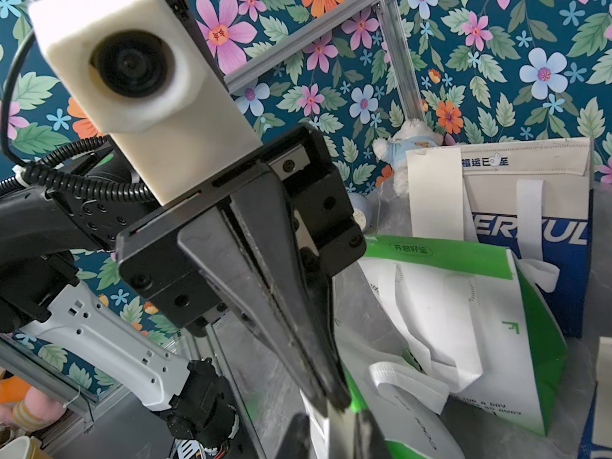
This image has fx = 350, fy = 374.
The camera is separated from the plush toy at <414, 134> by 828 mm.
